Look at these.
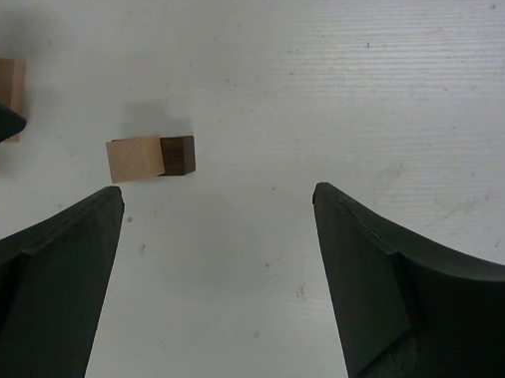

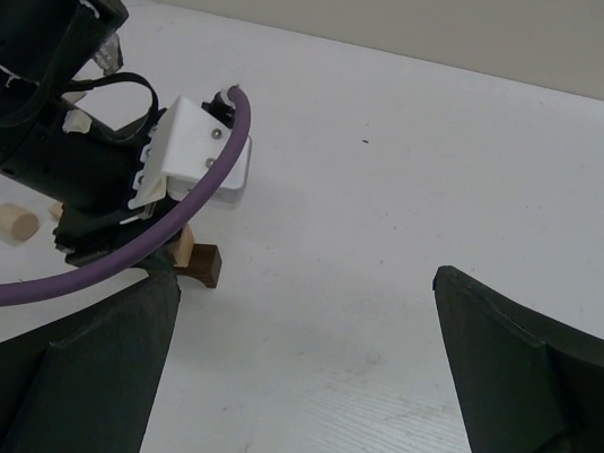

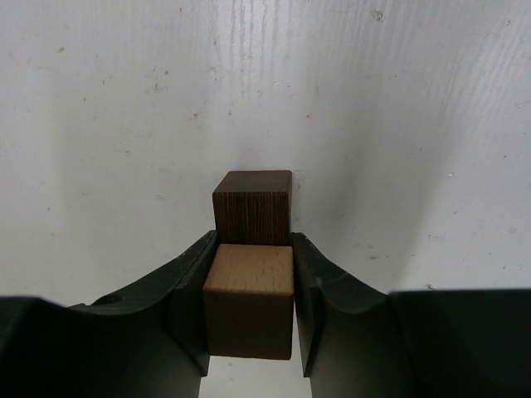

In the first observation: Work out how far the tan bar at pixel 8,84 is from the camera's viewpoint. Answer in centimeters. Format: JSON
{"value_cm": 34.6}
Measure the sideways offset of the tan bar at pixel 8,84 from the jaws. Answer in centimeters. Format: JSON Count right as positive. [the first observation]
{"right_cm": -19.1}
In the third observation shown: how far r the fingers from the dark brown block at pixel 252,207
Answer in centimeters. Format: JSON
{"value_cm": 3.1}
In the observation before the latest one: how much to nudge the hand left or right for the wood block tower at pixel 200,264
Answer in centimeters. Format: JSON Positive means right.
{"right_cm": -9.9}
